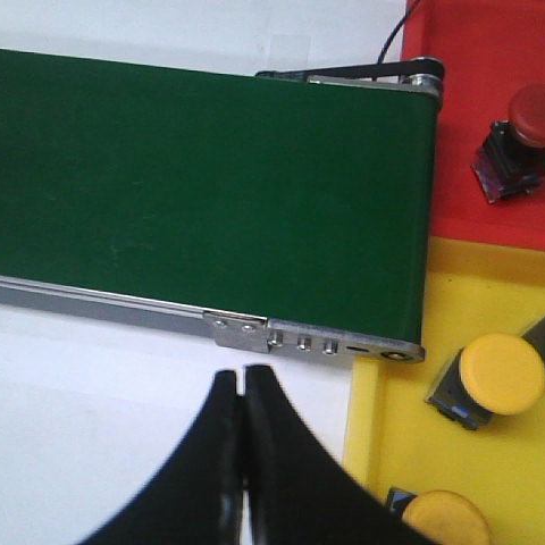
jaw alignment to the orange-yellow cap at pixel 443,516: right by 8.4cm; down by 11.7cm
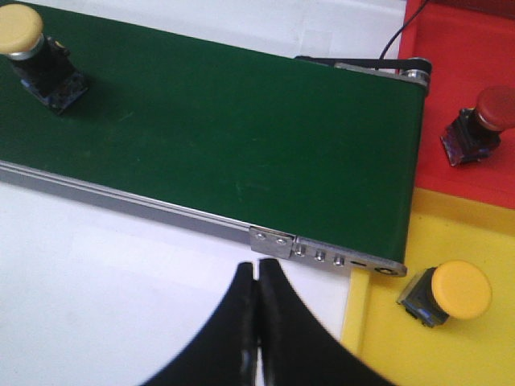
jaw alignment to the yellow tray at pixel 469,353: right by 16.5cm; down by 16.4cm
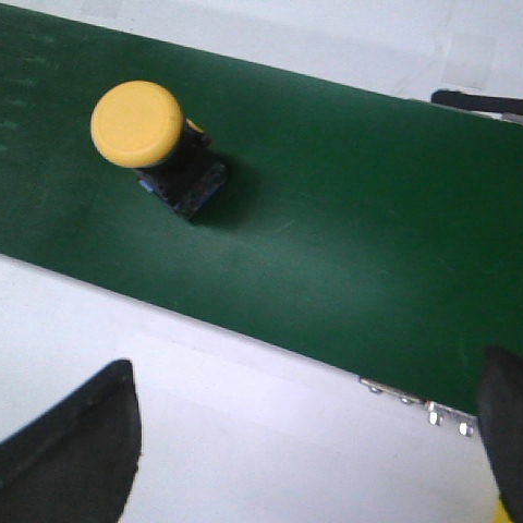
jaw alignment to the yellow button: left by 6.7cm; up by 4.5cm
